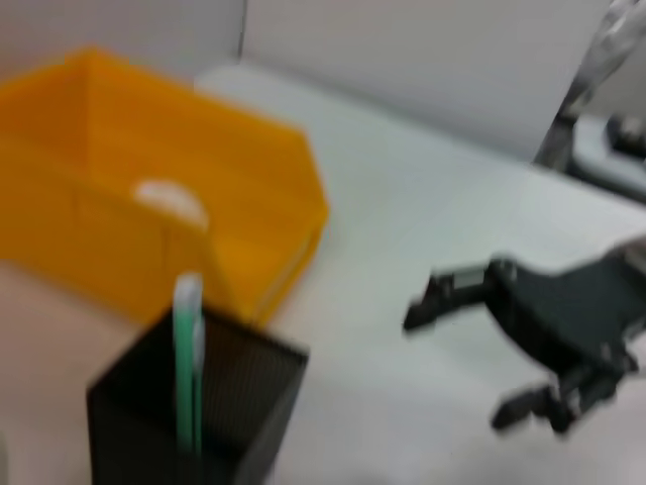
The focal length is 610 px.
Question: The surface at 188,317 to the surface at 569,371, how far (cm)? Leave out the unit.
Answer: 18.0

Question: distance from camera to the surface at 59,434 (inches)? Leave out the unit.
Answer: 13.6

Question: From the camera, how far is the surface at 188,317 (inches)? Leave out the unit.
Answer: 11.2

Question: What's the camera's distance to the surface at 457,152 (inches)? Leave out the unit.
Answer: 28.3

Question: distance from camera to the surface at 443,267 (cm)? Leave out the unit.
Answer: 54.1

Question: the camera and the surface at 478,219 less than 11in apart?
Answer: no

